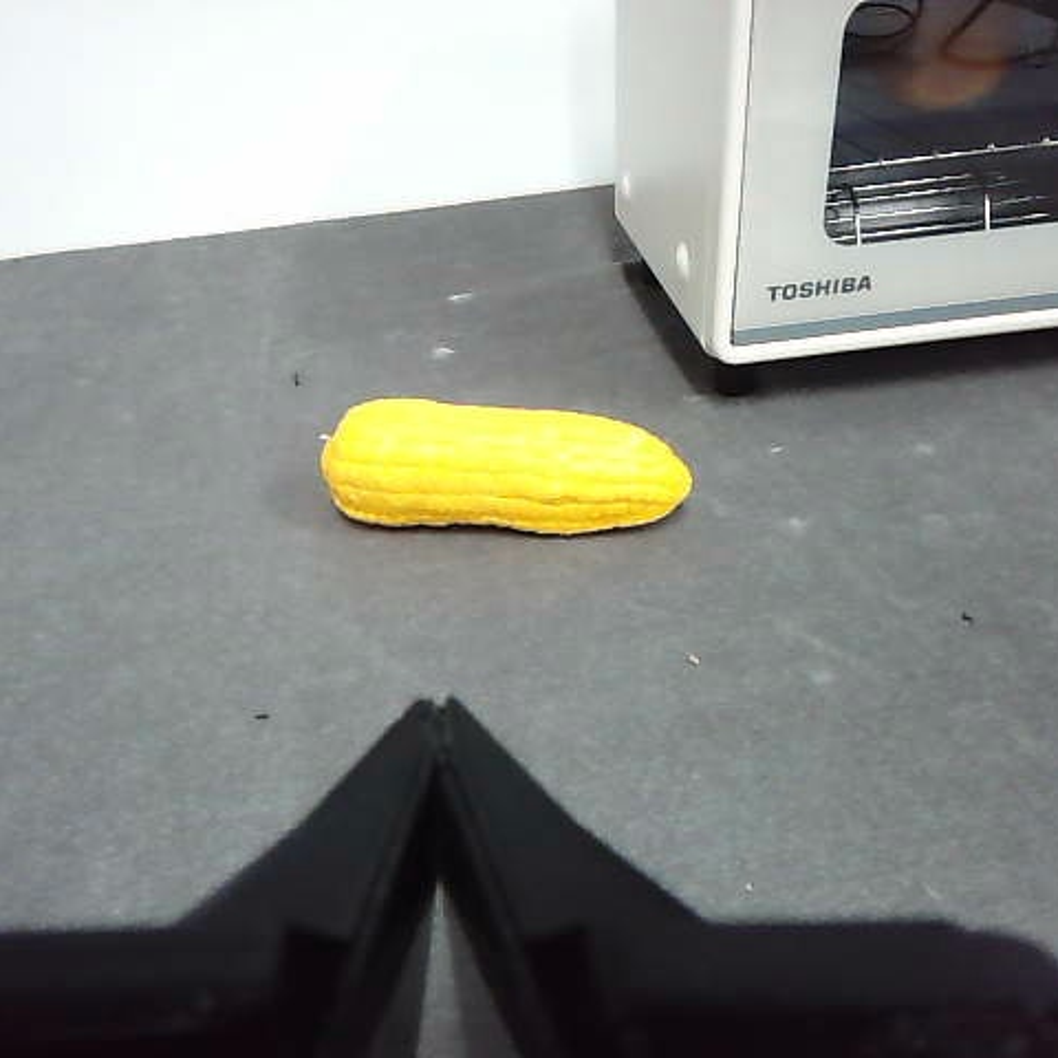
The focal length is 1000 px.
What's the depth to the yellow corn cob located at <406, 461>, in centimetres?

Roughly 36.2 cm

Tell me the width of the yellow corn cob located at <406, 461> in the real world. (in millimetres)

Roughly 43 mm

